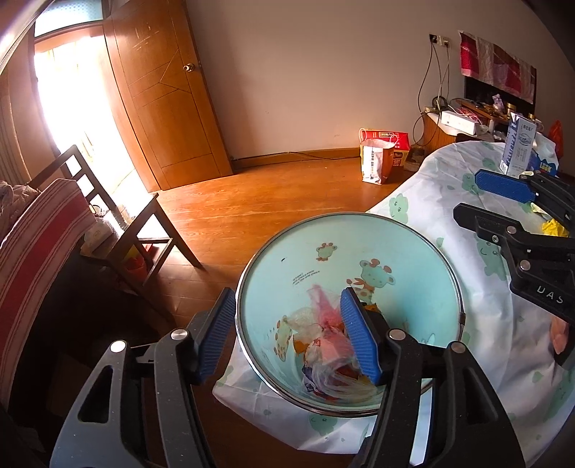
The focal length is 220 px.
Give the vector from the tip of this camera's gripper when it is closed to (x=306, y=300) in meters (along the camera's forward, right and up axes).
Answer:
(0.188, 0.027, -0.058)

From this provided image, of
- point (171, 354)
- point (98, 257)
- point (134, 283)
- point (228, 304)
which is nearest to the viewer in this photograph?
point (171, 354)

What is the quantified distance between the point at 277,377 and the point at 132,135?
7.058ft

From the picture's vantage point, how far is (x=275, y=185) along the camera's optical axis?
4.964 ft

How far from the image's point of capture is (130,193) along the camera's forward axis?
2163 millimetres

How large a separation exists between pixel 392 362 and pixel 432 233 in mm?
222

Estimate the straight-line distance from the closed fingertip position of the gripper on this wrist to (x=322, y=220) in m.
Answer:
0.16

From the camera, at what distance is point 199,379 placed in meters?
0.06

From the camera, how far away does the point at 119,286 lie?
0.76 m

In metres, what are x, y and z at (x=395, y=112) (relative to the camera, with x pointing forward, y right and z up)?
(1.317, 0.798, 0.923)

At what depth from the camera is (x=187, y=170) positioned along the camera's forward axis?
1720 millimetres

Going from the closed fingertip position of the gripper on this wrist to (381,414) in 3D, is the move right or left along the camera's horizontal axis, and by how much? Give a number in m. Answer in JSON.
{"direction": "right", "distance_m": 0.027}

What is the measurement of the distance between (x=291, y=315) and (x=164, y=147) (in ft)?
6.07

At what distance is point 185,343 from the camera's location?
0.229 ft

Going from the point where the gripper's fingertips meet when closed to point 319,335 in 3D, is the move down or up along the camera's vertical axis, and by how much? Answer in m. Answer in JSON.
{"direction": "down", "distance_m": 0.102}

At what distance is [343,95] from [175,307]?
5.524 ft

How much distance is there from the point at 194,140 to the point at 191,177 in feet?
1.16

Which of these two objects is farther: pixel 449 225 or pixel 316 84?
pixel 316 84

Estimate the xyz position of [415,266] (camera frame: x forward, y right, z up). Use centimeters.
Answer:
(23.5, 15.4, -3.6)

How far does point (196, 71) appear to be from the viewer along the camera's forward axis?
112.9 cm

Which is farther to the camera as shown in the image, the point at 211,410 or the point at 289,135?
the point at 289,135

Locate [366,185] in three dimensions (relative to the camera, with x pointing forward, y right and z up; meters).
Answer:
(1.349, 0.510, 0.333)

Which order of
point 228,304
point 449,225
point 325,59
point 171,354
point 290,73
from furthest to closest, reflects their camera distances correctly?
point 290,73, point 325,59, point 449,225, point 228,304, point 171,354

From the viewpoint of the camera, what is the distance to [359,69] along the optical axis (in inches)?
45.05

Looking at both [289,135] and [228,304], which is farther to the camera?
[289,135]

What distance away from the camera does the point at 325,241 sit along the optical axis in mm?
289

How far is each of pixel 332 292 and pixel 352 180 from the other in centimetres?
123.2
